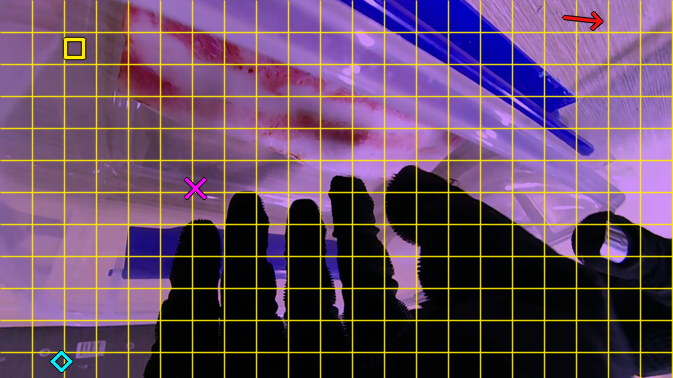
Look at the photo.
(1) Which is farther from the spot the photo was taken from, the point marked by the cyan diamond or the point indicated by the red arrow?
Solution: point marked by the cyan diamond
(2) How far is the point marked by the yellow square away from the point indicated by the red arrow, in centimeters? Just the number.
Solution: 21
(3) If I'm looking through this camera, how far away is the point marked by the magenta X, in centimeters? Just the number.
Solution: 16
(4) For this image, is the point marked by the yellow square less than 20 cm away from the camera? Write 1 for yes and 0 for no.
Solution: 1
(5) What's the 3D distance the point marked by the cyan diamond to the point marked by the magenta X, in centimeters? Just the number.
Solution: 30
